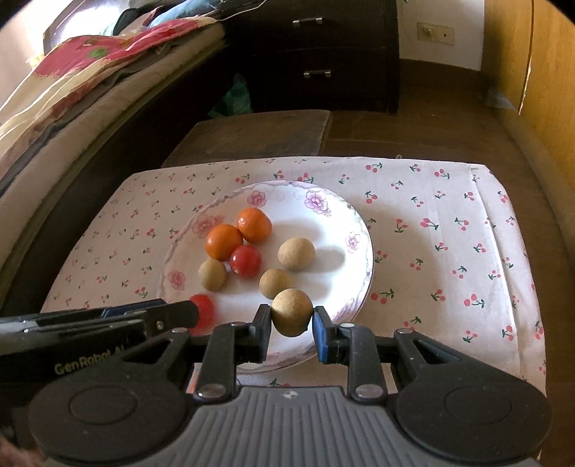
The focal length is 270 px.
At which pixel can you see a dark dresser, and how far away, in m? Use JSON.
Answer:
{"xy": [323, 53], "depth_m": 0.705}

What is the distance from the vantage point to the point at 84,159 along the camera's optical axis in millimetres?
363

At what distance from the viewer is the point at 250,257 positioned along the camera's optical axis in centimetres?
22.6

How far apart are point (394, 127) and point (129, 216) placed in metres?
0.825

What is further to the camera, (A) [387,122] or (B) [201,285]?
(A) [387,122]

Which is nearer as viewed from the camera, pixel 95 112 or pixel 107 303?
pixel 107 303

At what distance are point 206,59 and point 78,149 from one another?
1.676 feet

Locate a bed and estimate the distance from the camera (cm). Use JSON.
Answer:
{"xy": [89, 82], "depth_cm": 32.8}

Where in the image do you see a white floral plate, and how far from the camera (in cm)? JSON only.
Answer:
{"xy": [353, 222], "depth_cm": 22.1}

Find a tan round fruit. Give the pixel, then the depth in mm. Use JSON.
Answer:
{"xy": [291, 311], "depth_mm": 134}

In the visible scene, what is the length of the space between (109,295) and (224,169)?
226 millimetres

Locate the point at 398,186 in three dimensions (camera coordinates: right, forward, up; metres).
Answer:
(0.120, 0.272, 0.069)

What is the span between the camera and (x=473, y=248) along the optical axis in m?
0.210

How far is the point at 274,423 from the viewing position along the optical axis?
0.047 metres

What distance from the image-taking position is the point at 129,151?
1.486ft

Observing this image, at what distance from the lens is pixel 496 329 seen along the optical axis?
0.531 feet

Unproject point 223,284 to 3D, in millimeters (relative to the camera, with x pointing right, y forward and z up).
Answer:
(-61, 239, -33)

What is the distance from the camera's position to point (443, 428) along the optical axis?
1.54 inches

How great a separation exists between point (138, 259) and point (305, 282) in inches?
8.20

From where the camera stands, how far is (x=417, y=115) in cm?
82.2

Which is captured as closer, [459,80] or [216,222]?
[216,222]
